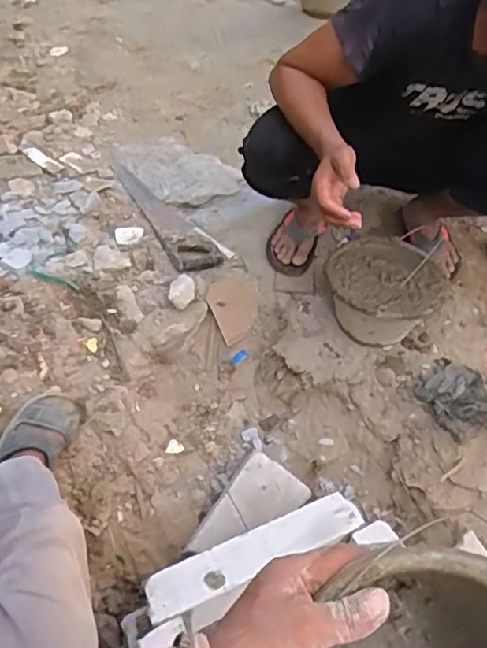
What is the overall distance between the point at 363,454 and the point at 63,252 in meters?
0.843

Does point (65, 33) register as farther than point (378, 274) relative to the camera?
Yes

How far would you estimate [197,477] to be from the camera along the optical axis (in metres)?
1.318

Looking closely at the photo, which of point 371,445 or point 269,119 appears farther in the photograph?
point 371,445

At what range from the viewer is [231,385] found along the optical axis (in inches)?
54.81

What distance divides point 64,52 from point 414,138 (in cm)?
147.6

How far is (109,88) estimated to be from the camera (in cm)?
192.3

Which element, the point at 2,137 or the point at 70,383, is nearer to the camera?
the point at 70,383

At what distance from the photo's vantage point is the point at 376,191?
1.616 meters

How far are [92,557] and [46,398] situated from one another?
0.308 meters

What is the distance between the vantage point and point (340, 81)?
1.111 meters

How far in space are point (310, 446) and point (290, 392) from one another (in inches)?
4.99

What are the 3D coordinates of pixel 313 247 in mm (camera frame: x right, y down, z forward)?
(173, -190, 1442)

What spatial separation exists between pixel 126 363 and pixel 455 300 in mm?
777

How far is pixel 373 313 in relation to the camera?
1167 millimetres

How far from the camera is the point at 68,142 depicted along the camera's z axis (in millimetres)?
1669

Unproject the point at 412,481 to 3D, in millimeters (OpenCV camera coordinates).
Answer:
(357, 332, 1244)

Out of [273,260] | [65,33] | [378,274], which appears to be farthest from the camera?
[65,33]

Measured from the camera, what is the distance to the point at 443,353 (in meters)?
1.306

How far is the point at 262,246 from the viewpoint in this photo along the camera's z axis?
58.30 inches

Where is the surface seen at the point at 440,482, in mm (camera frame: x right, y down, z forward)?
(407, 327, 1219)

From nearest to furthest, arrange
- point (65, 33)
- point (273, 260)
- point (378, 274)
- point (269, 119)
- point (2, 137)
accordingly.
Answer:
point (269, 119)
point (378, 274)
point (273, 260)
point (2, 137)
point (65, 33)

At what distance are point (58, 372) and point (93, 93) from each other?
1110 millimetres
